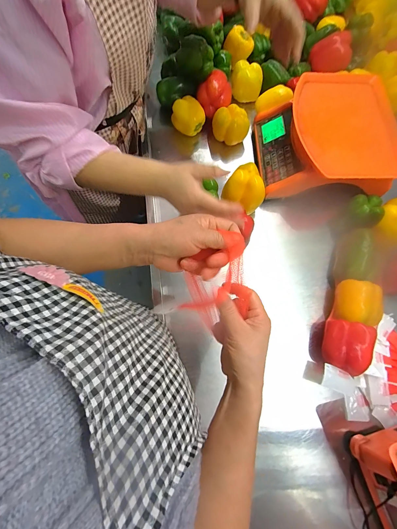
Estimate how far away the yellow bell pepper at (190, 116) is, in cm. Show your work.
Edge pixels: (188, 95), (188, 136)
Physical size ≈ 10.2 cm
Size in the image = 136 − 95 = 41 px
Focal length ≈ 250 px
Depth = focal length × physical size ÷ size in the image = 250 × 10.2 ÷ 41 = 62.2 cm
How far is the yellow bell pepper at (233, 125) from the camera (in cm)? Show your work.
Edge pixels: (231, 103), (231, 146)
Physical size ≈ 10.8 cm
Size in the image = 146 − 103 = 43 px
Depth = focal length × physical size ÷ size in the image = 250 × 10.8 ÷ 43 = 62.8 cm
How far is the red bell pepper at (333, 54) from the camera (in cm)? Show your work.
Edge pixels: (309, 52), (352, 52)
Physical size ≈ 11.2 cm
Size in the image = 352 − 309 = 43 px
Depth = focal length × physical size ÷ size in the image = 250 × 11.2 ÷ 43 = 65.1 cm
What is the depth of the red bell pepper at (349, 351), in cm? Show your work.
Edge pixels: (361, 323), (350, 376)
Physical size ≈ 9.9 cm
Size in the image = √((361 − 350)² + (376 − 323)²) = 54 px
Depth = focal length × physical size ÷ size in the image = 250 × 9.9 ÷ 54 = 45.8 cm
